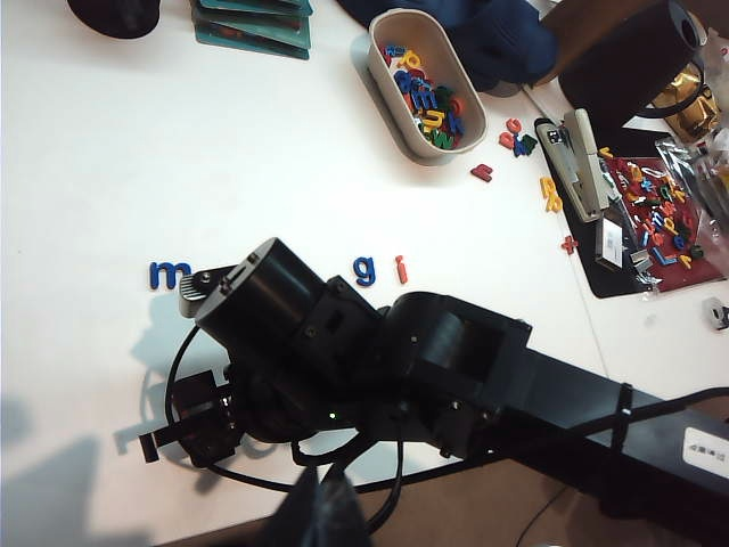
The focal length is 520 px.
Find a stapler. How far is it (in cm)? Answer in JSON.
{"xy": [571, 147], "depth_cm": 75.6}
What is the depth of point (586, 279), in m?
0.718
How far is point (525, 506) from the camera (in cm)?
144.9
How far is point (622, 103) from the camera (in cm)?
81.8
